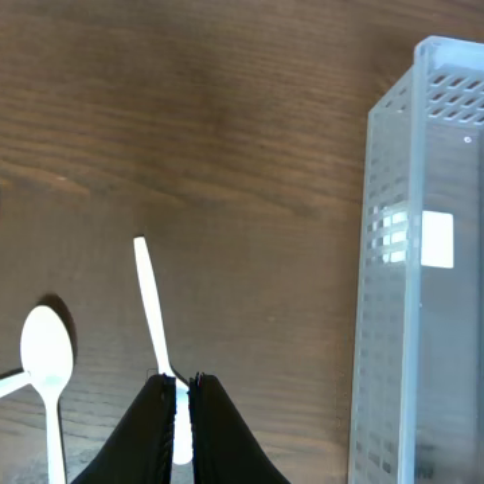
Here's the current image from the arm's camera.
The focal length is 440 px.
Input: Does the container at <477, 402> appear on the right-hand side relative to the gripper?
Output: yes
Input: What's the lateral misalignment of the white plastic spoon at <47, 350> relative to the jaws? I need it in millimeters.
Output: About 93 mm to the left, I think.
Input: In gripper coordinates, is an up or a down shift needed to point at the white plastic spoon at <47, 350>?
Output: You'd move down.
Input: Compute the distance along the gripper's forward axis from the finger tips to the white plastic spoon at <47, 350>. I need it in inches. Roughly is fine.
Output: Approximately 7 in.
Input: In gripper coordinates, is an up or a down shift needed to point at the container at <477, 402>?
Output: The gripper should go down.
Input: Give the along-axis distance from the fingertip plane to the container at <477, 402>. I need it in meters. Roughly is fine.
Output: The container at <477, 402>: 0.18 m.
